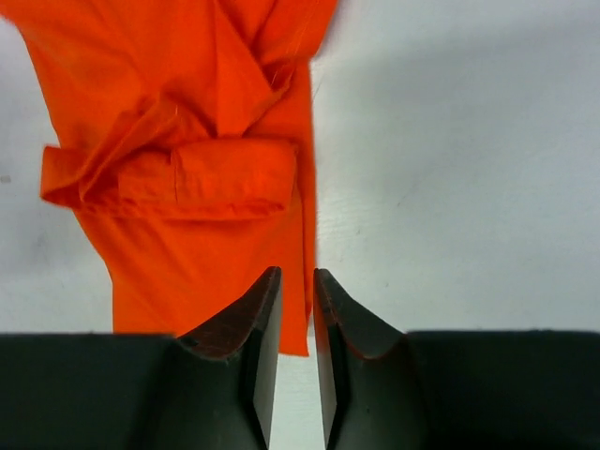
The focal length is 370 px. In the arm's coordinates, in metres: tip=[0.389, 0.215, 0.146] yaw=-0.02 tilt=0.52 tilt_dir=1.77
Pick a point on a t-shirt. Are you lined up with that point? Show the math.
T-shirt: at (187, 169)
Going straight down, the gripper lands at: (316, 184)
Offset right in the picture ≈ -0.080 m
Offset up in the picture ≈ 0.018 m
Picture right, in the arm's axes = (cos(yaw), sin(yaw)) = (cos(-0.02), sin(-0.02)) = (1.000, -0.020)
Picture up, in the arm's axes = (-sin(yaw), cos(yaw)) = (0.020, 1.000)
Move = offset right * picture right + offset up * picture up = -0.080 * (1.000, -0.020) + 0.018 * (0.020, 1.000) = (-0.080, 0.020) m
New position = tip + move = (0.389, 0.215) + (-0.080, 0.020) = (0.309, 0.235) m
Distance to move = sqrt((-0.080)^2 + 0.020^2) = 0.082 m
Lined up (within 0.02 m)? 0.082 >= 0.02, so no
